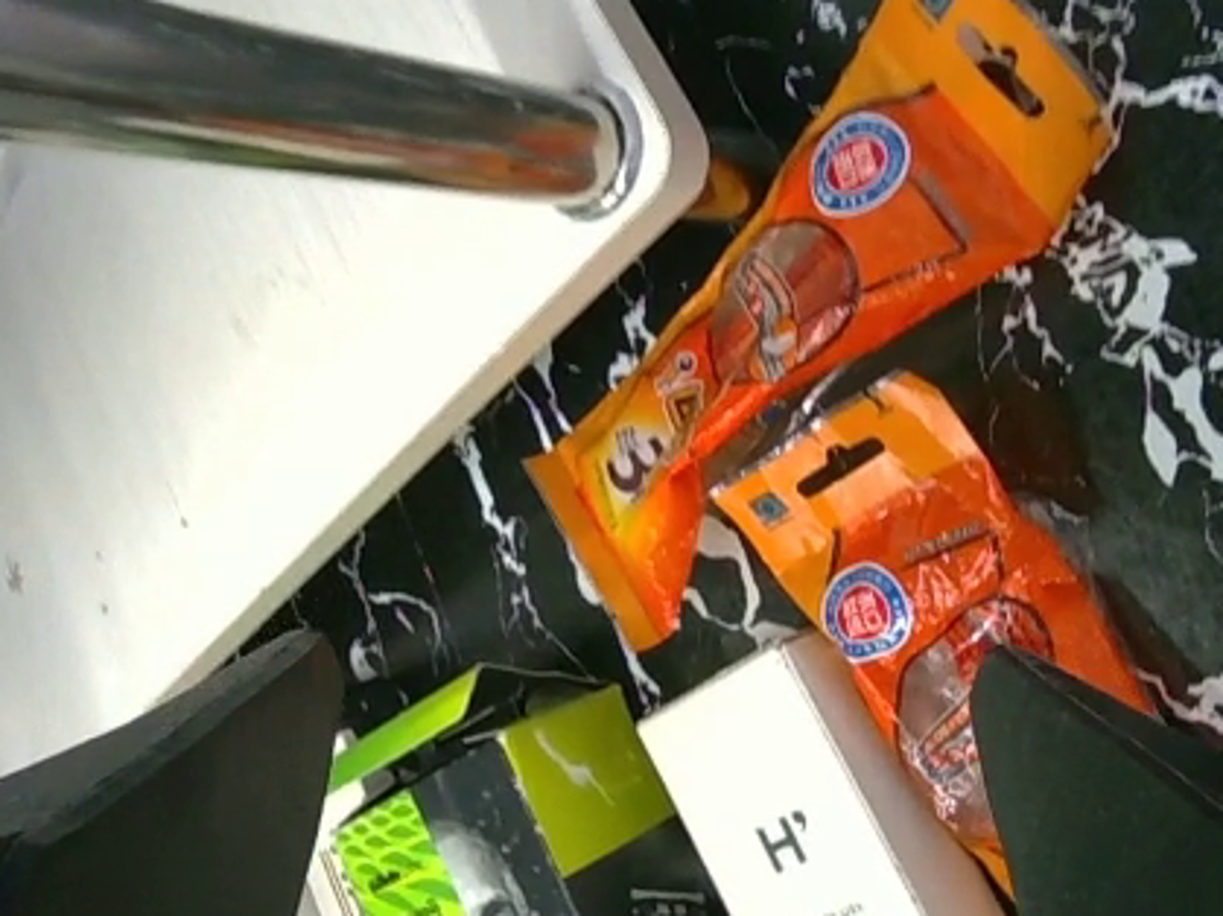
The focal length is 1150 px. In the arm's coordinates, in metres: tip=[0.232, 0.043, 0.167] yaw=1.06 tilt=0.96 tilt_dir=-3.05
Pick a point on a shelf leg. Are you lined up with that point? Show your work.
Shelf leg: at (150, 68)
Spot straight below the gripper: (1038, 540)
Offset right in the picture ≈ -0.073 m
Offset up in the picture ≈ 0.083 m
Picture right, in the arm's axes = (cos(yaw), sin(yaw)) = (cos(1.06), sin(1.06)) = (0.489, 0.872)
Picture up, in the arm's axes = (-sin(yaw), cos(yaw)) = (-0.872, 0.489)
Move = offset right × picture right + offset up × picture up = -0.073 × (0.489, 0.872) + 0.083 × (-0.872, 0.489) = (-0.108, -0.023) m
Target = tip + move = (0.232, 0.043) + (-0.108, -0.023) = (0.124, 0.020) m
Length of the move = √((-0.108)² + (-0.023)²) = 0.110 m
Lined up (within 0.02 m)? 0.110 ≥ 0.02, so no
